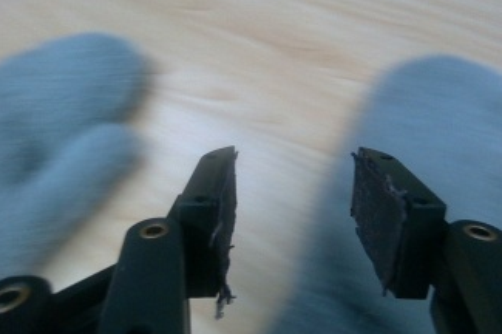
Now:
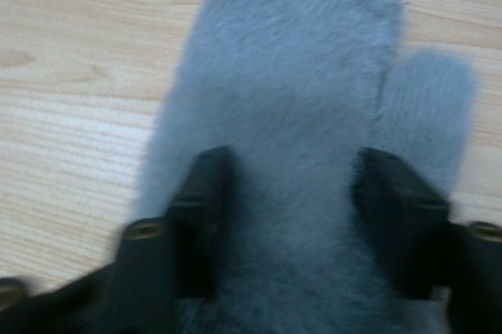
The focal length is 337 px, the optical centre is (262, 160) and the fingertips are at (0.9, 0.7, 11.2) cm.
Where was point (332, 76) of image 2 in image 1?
[465, 173]
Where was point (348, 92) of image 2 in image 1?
[477, 188]
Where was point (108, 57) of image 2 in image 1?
[290, 110]
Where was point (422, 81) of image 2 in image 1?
out of view
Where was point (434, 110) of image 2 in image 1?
out of view
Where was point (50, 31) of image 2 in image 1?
[251, 80]
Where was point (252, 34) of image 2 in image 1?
[407, 127]
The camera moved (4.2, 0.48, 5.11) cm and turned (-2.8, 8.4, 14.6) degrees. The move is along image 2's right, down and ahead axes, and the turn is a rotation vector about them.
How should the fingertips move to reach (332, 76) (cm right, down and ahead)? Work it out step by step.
In image 1: (465, 173)
Lens distortion: small
With the camera's turn undone = (465, 173) rotated by (2.8, -8.4, -14.6) degrees = (399, 114)
Parallax in x = 399 − 332 = 67 px
Pixels from centre = 399 − 262 = 137 px
Depth = (focal length × move right − pixels from centre × move ahead) / parallax = (337 × 4.2 − 137 × 5.11) / 67 = (1415.4 − 700.07) / 67 = 715.33 / 67 = 10.7 cm
Right of the camera = (x − centre x) × depth / focal length = (332 − 262) × 10.7 / 337 = 2.2 cm
Down from the camera = (y − centre y) × depth / focal length = (76 − 160) × 10.7 / 337 = -2.7 cm
From the fingertips = (right, down, depth) − fingertips = (2.2, -2.7, 10.7) − (0.9, 0.7, 11.2) = (1.3, -3.4, -0.5) cm
Would the fingertips close on that exact spot? no
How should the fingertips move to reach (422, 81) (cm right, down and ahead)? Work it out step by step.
In image 1: out of view, so can't triangulate
Estimated depth ≈ 12.0 cm
Right of the camera = (x − centre x) × depth / focal length = (422 − 262) × 12.0 / 337 = 5.7 cm
Down from the camera = (y − centre y) × depth / focal length = (81 − 160) × 12.0 / 337 = -2.8 cm
From the fingertips = (right, down, depth) − fingertips = (5.7, -2.8, 12.0) − (0.9, 0.7, 11.2) = (4.8, -3.5, 0.8) cm
Would the fingertips close on that exact spot? no
